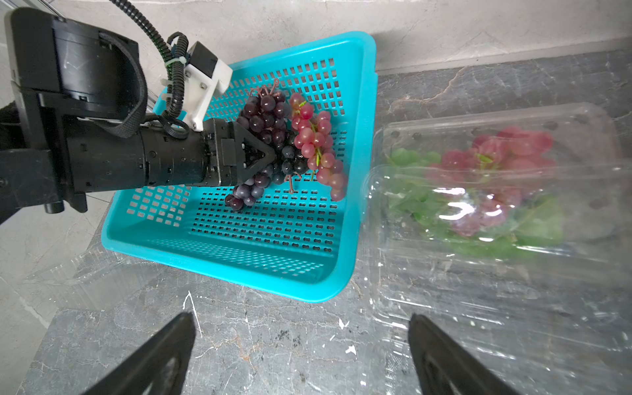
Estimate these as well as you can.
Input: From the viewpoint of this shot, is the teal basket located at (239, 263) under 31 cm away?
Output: yes
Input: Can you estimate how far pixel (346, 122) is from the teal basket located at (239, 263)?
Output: ~23.2 cm
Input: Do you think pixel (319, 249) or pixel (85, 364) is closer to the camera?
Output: pixel (319, 249)
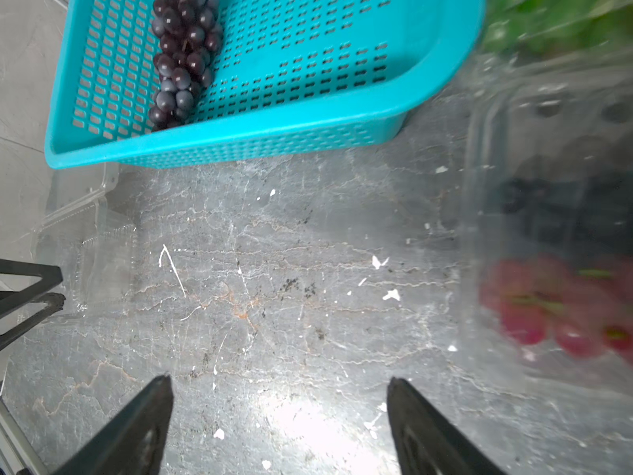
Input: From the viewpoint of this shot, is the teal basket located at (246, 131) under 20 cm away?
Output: yes
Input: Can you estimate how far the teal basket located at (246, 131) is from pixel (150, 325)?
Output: ~26.1 cm
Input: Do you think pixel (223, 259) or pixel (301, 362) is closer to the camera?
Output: pixel (301, 362)
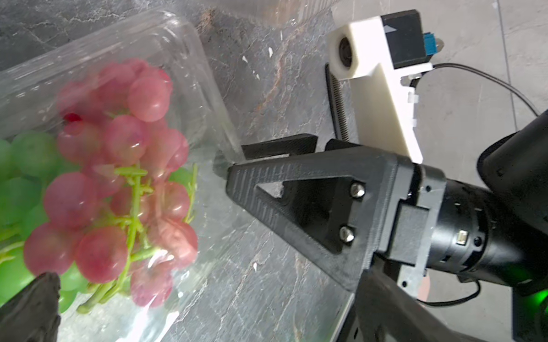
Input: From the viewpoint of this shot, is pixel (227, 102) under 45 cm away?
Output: yes
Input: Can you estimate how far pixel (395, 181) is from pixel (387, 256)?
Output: ~3.3 cm
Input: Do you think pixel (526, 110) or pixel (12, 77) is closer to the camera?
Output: pixel (12, 77)
